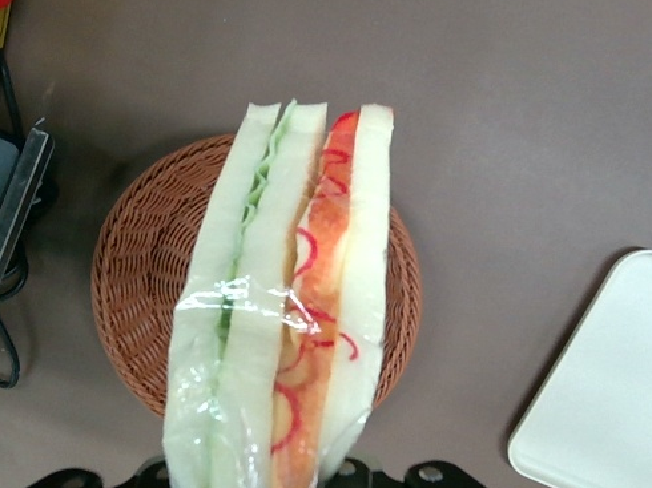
Operator: What's the depth of the sandwich located at (282, 333) in this frame? Give it in inches.
Robot: Around 4.4 in
Operator: Looking at this photo, would you say point (304, 298) is nearer to the camera than point (57, 334)? Reply YES or NO.
Robot: YES
Operator: Distance between the basket located at (136, 283) and point (459, 346) please
Give it in inches.
Robot: Around 12.7 in
Operator: Depth check: which is nearer the camera, point (357, 254) or the basket located at (136, 283)?
Robot: Point (357, 254)
Operator: Depth reading at point (531, 368)? Give it in inches.
Robot: Around 20.4 in
Operator: What's the camera depth reading for point (579, 343)? Give it in inches.
Robot: Around 20.0 in
